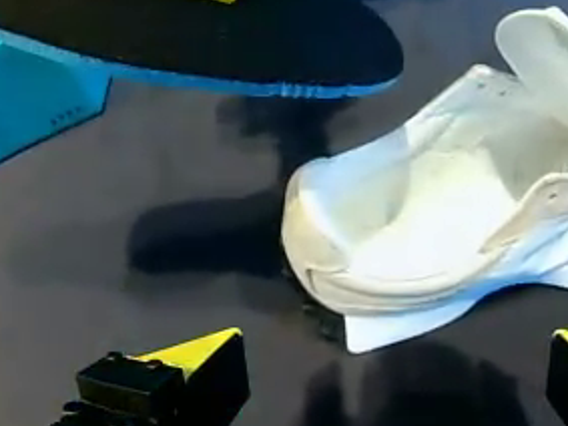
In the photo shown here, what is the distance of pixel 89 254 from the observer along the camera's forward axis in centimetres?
35.3

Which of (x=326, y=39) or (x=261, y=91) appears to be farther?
(x=326, y=39)

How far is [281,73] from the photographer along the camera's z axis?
11.9 centimetres

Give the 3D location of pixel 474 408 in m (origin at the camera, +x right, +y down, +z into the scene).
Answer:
(0.105, 0.119, 0.214)

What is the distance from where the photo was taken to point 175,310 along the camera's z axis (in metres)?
0.30

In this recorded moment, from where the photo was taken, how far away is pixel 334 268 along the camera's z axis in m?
0.18

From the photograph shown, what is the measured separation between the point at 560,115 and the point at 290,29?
165mm

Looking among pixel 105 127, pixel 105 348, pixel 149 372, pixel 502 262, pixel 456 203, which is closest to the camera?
pixel 149 372

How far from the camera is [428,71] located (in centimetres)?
34.3

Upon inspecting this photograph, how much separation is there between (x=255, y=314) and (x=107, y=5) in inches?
8.71

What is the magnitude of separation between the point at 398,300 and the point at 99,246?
0.896ft

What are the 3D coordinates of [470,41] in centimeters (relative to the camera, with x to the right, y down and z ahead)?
(17.1, -16.4, 34.9)

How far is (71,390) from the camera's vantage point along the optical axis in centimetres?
29.7

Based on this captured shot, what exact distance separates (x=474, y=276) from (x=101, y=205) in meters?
0.33

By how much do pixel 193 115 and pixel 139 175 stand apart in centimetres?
7.7

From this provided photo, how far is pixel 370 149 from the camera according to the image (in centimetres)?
21.2

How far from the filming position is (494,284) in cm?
19.9

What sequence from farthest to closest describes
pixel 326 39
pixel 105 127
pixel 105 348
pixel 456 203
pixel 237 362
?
pixel 105 127, pixel 105 348, pixel 456 203, pixel 326 39, pixel 237 362

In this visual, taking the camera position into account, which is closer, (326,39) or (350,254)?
(326,39)

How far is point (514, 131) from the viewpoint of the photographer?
0.22m

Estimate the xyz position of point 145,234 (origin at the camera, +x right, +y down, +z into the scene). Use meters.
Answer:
(-0.118, 0.019, 0.344)

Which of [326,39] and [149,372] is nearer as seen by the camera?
[149,372]

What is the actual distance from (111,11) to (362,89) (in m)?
0.08
